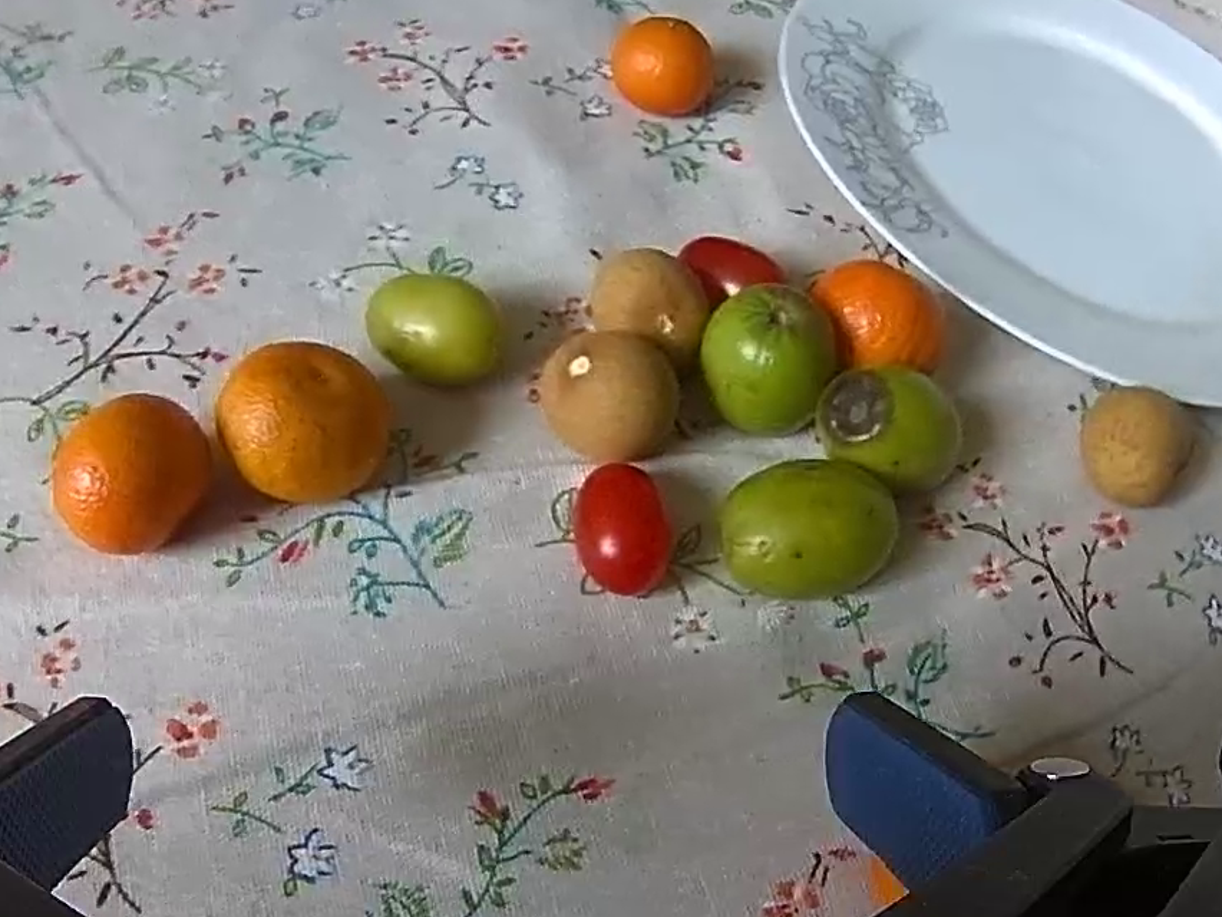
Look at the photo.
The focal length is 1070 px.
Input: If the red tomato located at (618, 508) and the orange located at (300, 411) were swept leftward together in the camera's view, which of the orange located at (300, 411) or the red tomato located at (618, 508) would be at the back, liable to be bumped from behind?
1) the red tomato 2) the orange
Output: 1
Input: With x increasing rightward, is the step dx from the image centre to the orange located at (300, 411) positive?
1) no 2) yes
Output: 1
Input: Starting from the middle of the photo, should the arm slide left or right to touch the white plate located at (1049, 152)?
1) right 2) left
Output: 1
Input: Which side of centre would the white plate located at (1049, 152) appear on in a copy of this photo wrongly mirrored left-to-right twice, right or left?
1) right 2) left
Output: 1
